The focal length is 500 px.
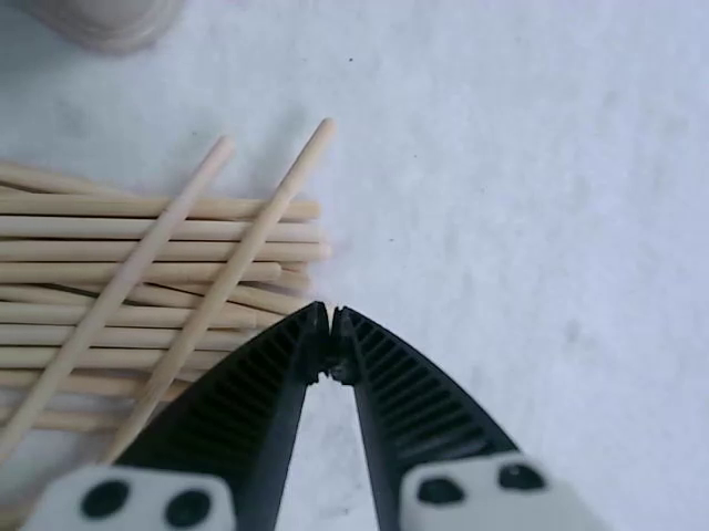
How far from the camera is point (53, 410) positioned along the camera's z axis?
0.153 metres

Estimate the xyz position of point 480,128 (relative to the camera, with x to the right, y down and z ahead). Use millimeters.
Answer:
(47, -47, 181)

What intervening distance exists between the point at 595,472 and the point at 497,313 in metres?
0.068

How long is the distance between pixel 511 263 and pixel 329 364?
0.086m

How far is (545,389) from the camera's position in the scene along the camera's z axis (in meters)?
0.181

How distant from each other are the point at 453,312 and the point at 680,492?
4.38 inches

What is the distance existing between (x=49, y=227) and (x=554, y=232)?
16.7cm

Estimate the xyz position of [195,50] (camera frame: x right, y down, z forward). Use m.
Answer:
(-0.051, -0.069, 0.167)

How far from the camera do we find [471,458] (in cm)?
8.3

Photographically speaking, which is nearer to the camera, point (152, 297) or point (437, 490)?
point (437, 490)

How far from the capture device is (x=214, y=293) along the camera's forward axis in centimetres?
15.6

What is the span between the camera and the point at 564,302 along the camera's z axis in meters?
0.183

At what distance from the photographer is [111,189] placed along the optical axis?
0.520 feet

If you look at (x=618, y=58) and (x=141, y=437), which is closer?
(x=141, y=437)

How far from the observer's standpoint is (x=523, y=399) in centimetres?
17.9

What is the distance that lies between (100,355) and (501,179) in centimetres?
14.5

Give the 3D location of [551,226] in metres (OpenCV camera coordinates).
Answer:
(0.074, -0.012, 0.184)

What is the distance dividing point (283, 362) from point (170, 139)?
0.092m

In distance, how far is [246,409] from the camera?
0.097 meters

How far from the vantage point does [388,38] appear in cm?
17.7
